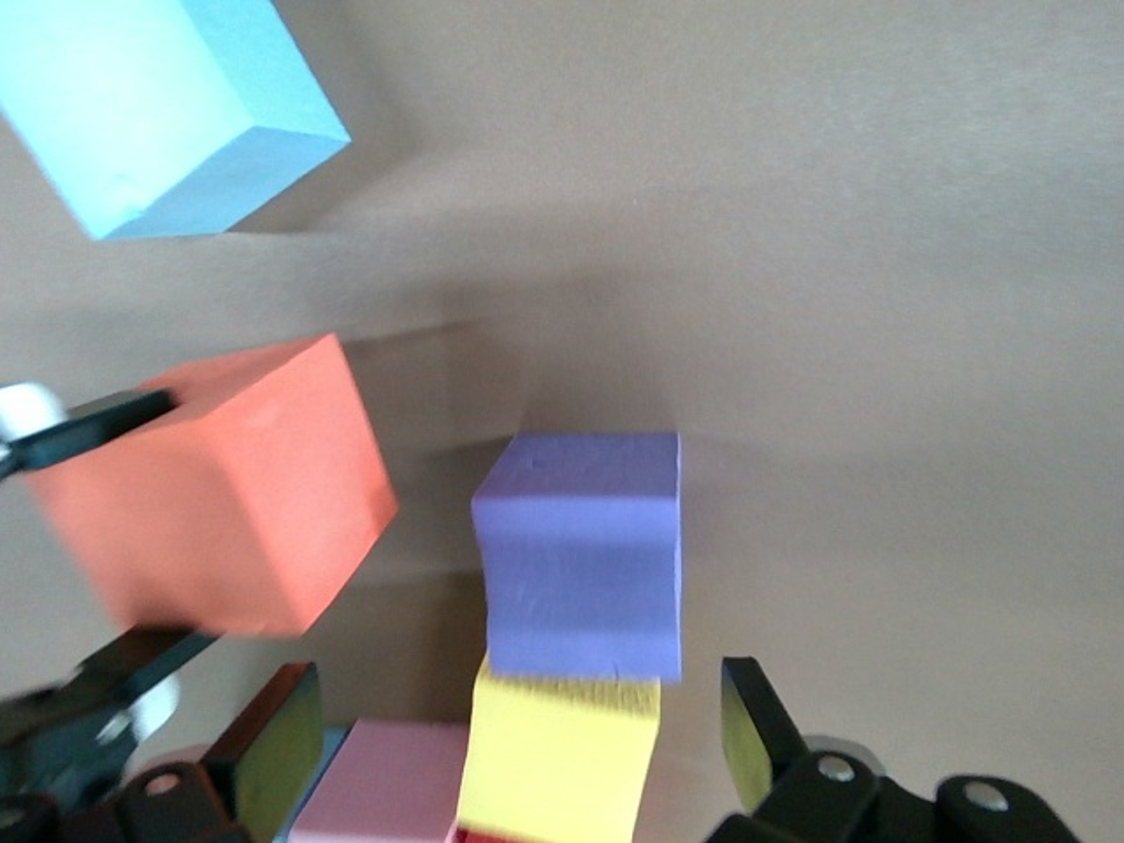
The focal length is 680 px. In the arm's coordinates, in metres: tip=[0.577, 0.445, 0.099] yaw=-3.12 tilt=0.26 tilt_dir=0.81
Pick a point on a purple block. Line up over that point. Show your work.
Purple block: at (580, 554)
Going straight down, the gripper lands at: (546, 604)
Offset right in the image ~ 0.009 m
Offset up in the image ~ 0.017 m
Image right, in the arm's axes = (cos(yaw), sin(yaw)) = (cos(-3.12), sin(-3.12)) = (-1.000, -0.022)
Image up, in the arm's axes = (-sin(yaw), cos(yaw)) = (0.022, -1.000)
Move = offset right * image right + offset up * image up = 0.009 * (-1.000, -0.022) + 0.017 * (0.022, -1.000) = (-0.009, -0.017) m
Target = tip + move = (0.577, 0.445) + (-0.009, -0.017) = (0.568, 0.428) m
Length of the move = sqrt((-0.009)**2 + (-0.017)**2) = 0.019 m
Lined up already (within 0.02 m)? 0.019 < 0.02, so yes
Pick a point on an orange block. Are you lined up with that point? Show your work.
Orange block: at (220, 483)
Going straight down, the gripper lands at: (546, 604)
Offset right in the image ~ -0.082 m
Offset up in the image ~ 0.040 m
Image right, in the arm's axes = (cos(yaw), sin(yaw)) = (cos(-3.12), sin(-3.12)) = (-1.000, -0.022)
Image up, in the arm's axes = (-sin(yaw), cos(yaw)) = (0.022, -1.000)
Move = offset right * image right + offset up * image up = -0.082 * (-1.000, -0.022) + 0.040 * (0.022, -1.000) = (0.083, -0.038) m
Target = tip + move = (0.577, 0.445) + (0.083, -0.038) = (0.660, 0.407) m
Length of the move = sqrt(0.083**2 + (-0.038)**2) = 0.091 m
Lined up (within 0.02 m)? 0.091 >= 0.02, so no
